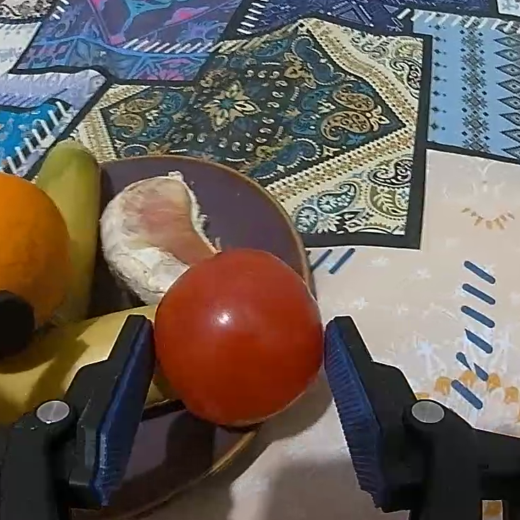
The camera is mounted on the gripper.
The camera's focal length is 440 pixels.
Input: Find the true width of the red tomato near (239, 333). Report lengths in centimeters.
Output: 4.5 cm.
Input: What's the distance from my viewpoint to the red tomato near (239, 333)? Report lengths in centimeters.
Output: 10.5 cm.
